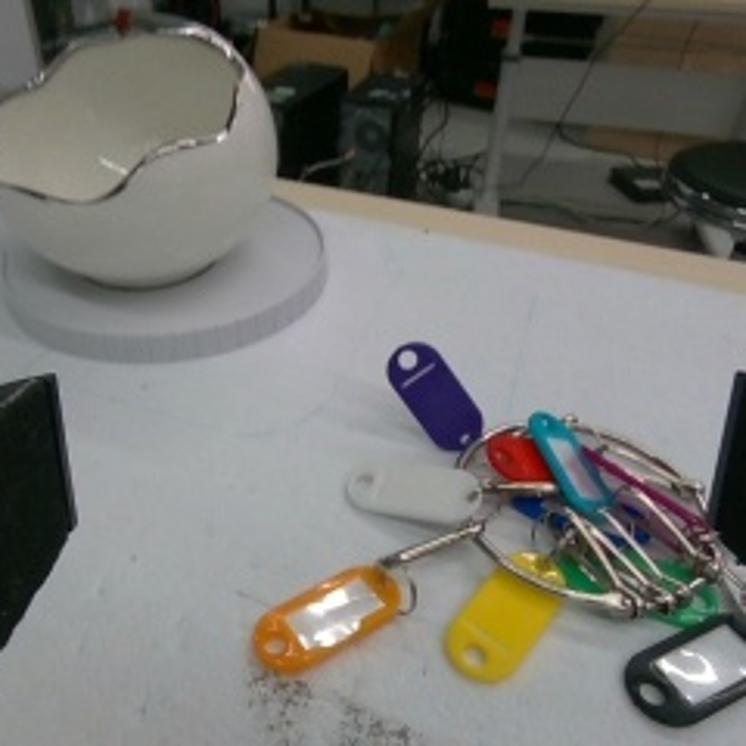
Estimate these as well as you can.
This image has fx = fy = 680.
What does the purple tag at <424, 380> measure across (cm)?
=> 2.1 cm
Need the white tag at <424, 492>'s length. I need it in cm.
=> 4.7 cm
